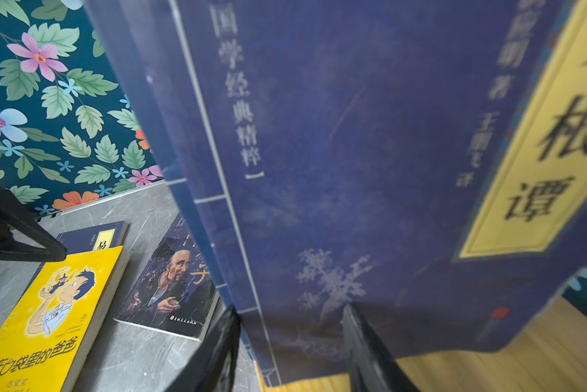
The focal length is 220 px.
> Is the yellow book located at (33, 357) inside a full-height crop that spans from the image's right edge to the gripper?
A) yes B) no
B)
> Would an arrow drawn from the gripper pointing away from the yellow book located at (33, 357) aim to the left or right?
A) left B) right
B)
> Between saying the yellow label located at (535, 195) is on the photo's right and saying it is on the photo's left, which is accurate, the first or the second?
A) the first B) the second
A)
